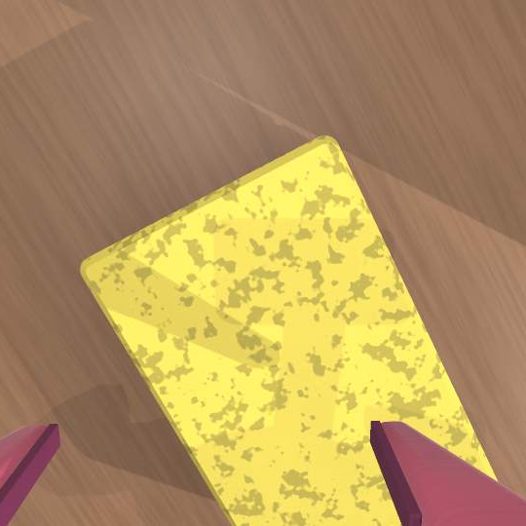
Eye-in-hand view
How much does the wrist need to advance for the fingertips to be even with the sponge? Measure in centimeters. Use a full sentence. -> The forward offset of the sponge from the gripper's fingertips along the approach axis is 1.4 cm.
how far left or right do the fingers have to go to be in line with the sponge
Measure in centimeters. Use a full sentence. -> Compared with the fingertips, the sponge sits off to the side by 1.6 cm right.
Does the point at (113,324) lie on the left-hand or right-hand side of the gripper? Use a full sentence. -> To reach the point at (113,324), the hand has to go left.
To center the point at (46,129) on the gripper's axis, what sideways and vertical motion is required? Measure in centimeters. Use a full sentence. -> Centering the claw on the point at (46,129) means moving it 5.3 cm left and 7.2 cm up.
